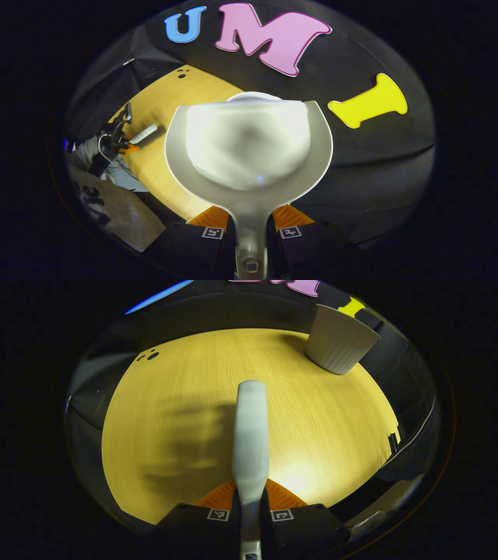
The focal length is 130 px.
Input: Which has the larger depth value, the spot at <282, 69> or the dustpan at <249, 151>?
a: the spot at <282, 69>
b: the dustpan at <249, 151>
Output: a
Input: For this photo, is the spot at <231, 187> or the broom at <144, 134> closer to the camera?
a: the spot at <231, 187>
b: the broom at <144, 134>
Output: a
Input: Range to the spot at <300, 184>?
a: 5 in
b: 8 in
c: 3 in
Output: a
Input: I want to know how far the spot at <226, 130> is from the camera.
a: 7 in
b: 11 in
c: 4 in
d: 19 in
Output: a
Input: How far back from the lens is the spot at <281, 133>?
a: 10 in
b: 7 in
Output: b
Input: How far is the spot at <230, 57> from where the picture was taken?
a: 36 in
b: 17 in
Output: b
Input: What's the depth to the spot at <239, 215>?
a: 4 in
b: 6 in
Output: a
